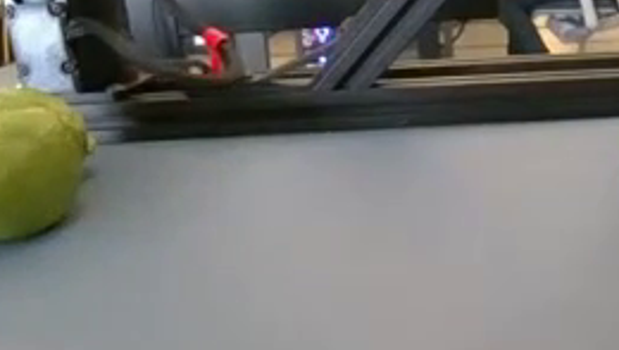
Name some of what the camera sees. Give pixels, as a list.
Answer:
- grey worktop [432,251]

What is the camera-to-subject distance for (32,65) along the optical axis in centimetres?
41.2

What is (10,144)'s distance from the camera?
11.30 inches

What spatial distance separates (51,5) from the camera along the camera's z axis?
402 mm

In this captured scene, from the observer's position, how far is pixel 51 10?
0.40 meters
